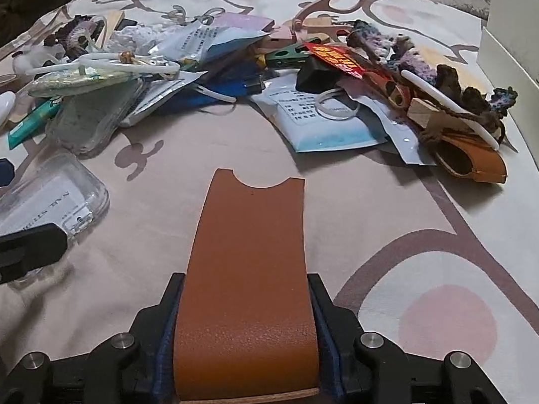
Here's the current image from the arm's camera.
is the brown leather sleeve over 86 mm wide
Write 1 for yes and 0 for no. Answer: 0
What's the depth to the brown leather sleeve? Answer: around 112 mm
